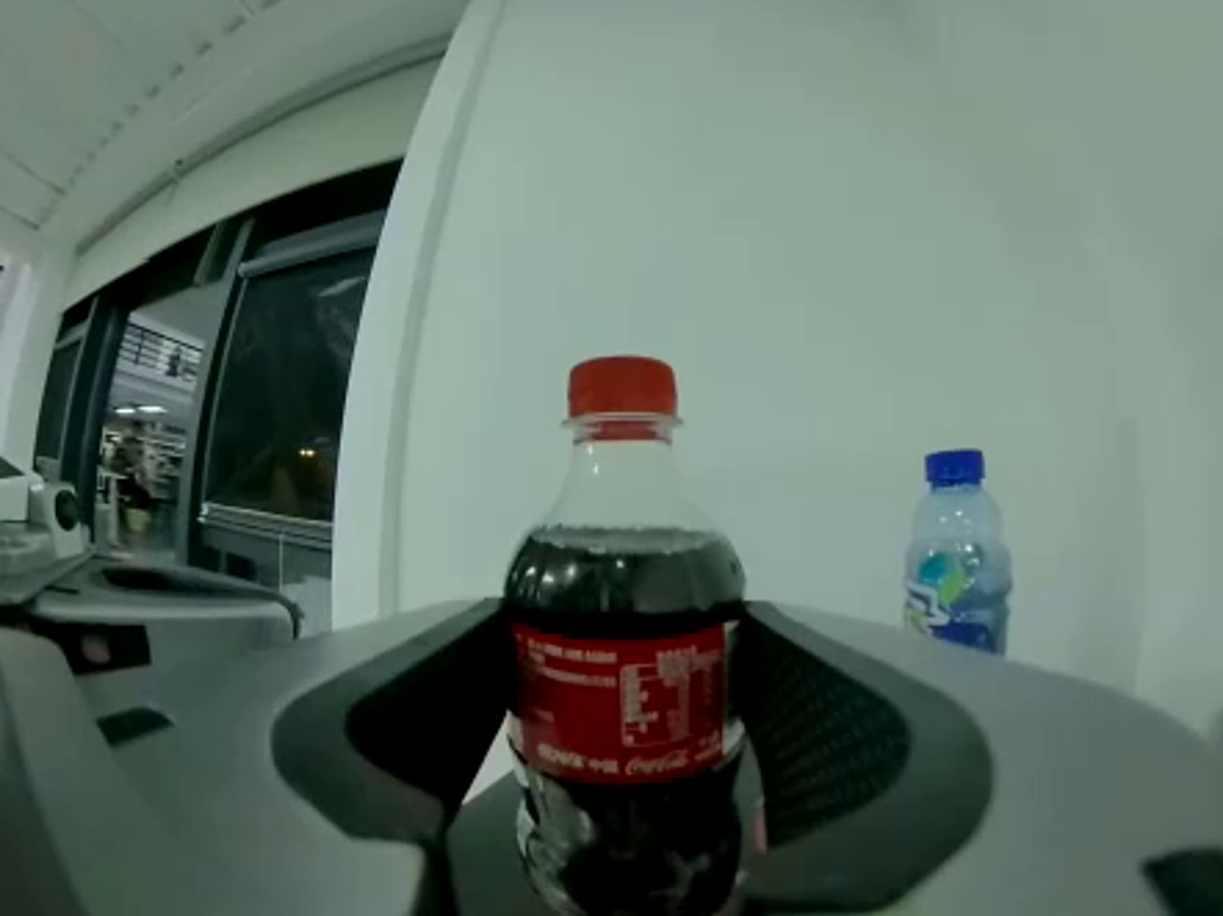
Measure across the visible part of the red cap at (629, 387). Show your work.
Real size ~ 2.5 cm
Edges: (571, 387), (673, 387)
Size in pixels = 673 - 571 = 102 px
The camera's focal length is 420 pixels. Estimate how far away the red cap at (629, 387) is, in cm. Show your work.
Depth = focal length * real size / size in pixels = 420 * 2.5 / 102 = 10.3 cm
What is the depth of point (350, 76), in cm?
106.0
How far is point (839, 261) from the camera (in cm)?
49.7
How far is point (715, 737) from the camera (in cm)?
7.7
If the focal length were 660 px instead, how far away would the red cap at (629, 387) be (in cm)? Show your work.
Depth = focal length * real size / size in pixels = 660 * 2.5 / 102 = 16.2 cm
